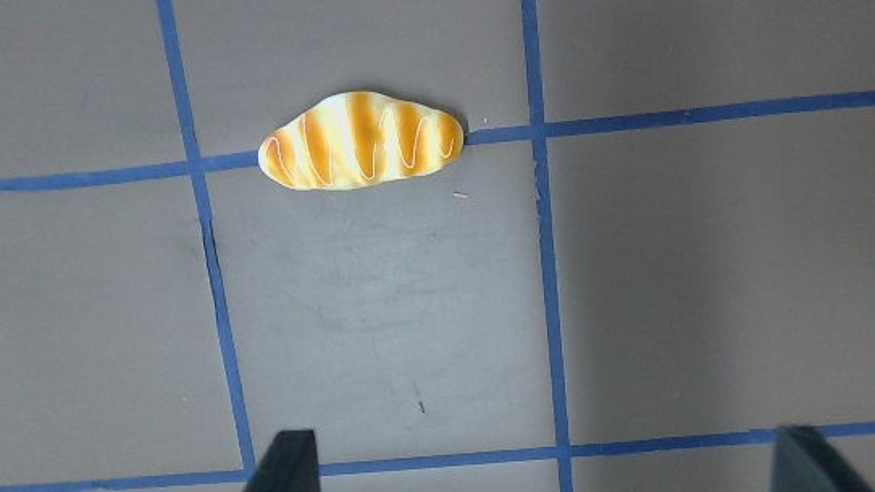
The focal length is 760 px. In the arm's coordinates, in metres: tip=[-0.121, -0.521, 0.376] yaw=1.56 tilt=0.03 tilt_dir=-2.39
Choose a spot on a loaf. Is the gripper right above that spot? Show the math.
Loaf: pixel (362, 142)
Spot straight below the gripper: (532, 214)
Offset right in the image ≈ -0.111 m
Offset up in the image ≈ 0.052 m
Image right, in the arm's axes = (cos(yaw), sin(yaw)) = (cos(1.56), sin(1.56)) = (0.011, 1.000)
Image up, in the arm's axes = (-sin(yaw), cos(yaw)) = (-1.000, 0.011)
Move = offset right · image right + offset up · image up = -0.111 · (0.011, 1.000) + 0.052 · (-1.000, 0.011) = (-0.053, -0.110) m
Goal = tip + move = (-0.121, -0.521) + (-0.053, -0.110) = (-0.174, -0.631) m
Length of the move = √((-0.053)² + (-0.110)²) = 0.122 m
Lined up (within 0.02 m)? 0.122 ≥ 0.02, so no
